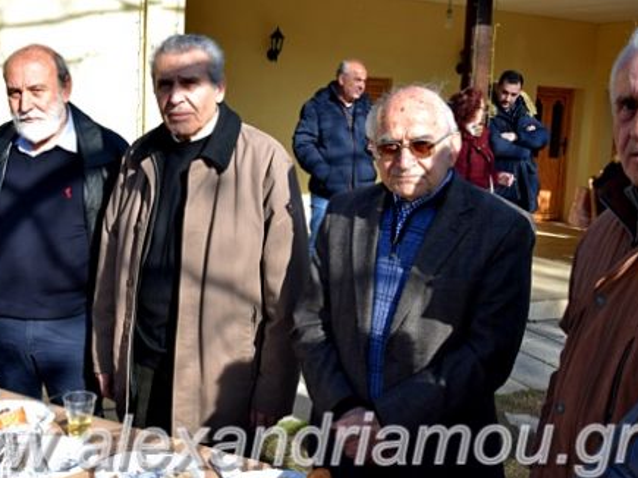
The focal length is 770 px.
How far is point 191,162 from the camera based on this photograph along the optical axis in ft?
9.10

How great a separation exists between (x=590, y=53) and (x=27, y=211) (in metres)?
11.3

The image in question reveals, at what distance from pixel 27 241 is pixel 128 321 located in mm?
557

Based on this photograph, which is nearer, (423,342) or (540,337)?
(423,342)

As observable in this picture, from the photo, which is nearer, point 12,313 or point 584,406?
point 584,406

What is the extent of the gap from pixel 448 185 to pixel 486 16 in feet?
13.7

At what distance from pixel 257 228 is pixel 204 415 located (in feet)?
2.30

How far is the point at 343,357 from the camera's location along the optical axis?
244 centimetres

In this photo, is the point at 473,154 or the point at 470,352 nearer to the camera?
the point at 470,352

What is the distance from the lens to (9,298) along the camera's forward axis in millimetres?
2931

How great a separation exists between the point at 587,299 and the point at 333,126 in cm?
470

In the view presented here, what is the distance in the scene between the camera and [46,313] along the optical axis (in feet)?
9.63

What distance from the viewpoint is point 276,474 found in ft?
6.80

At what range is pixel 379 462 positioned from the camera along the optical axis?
2355 millimetres

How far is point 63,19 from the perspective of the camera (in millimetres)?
5216

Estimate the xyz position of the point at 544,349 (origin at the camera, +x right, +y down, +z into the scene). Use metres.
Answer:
(1.81, 0.89, 6.33)

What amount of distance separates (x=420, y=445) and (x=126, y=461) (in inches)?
34.5

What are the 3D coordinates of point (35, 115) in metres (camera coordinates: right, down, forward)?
(-1.12, -0.49, 2.97)

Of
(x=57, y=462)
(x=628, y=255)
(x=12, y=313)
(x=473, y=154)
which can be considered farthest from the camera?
(x=473, y=154)

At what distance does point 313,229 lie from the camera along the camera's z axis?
7.27m

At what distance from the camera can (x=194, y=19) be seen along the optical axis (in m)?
8.83

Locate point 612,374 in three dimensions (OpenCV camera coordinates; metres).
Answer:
(0.63, 0.29, 1.70)

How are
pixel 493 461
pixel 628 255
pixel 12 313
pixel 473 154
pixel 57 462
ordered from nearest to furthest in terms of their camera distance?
pixel 628 255 < pixel 57 462 < pixel 493 461 < pixel 12 313 < pixel 473 154
